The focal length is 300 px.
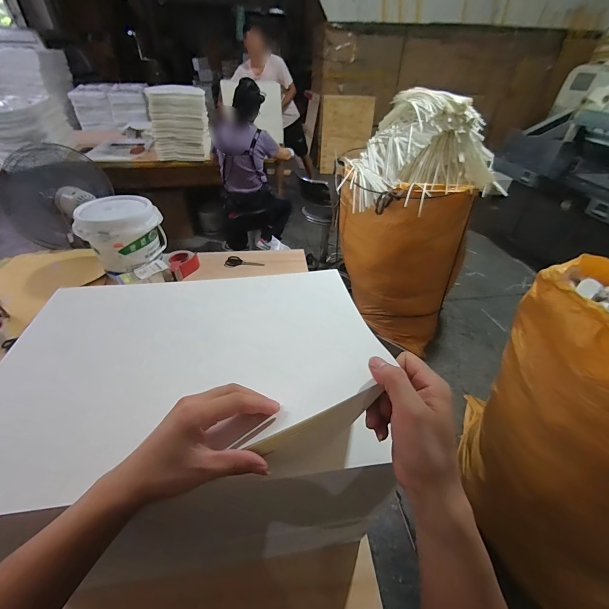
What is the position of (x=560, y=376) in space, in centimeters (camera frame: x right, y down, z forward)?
(71.7, 20.1, 85.2)

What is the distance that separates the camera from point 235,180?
6.962ft

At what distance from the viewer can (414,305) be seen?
1.951m

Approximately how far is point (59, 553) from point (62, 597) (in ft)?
0.165

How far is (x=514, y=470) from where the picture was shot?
1.044 m

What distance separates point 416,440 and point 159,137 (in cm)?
263.0

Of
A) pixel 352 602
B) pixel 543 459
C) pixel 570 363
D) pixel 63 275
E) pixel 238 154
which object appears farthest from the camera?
pixel 238 154

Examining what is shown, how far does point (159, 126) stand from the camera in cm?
218.9

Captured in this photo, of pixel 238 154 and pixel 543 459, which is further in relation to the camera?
pixel 238 154

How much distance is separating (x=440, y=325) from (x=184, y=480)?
221.4cm

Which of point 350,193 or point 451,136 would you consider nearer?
point 451,136

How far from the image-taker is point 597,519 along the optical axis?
0.892m

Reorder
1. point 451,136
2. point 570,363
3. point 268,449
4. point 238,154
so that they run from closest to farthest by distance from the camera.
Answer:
point 268,449
point 570,363
point 451,136
point 238,154

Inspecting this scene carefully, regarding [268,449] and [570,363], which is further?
[570,363]

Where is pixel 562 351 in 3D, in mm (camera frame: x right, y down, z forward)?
(719, 131, 847)

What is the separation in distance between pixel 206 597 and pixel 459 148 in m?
1.726

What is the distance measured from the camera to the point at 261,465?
283 mm

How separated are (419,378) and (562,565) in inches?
50.63

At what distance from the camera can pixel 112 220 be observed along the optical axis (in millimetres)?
1000

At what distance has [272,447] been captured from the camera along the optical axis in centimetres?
30.5

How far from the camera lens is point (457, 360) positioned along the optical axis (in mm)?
1973

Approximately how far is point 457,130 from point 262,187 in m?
1.276

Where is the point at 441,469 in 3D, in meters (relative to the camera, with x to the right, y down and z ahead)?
(0.107, 0.129, 0.237)
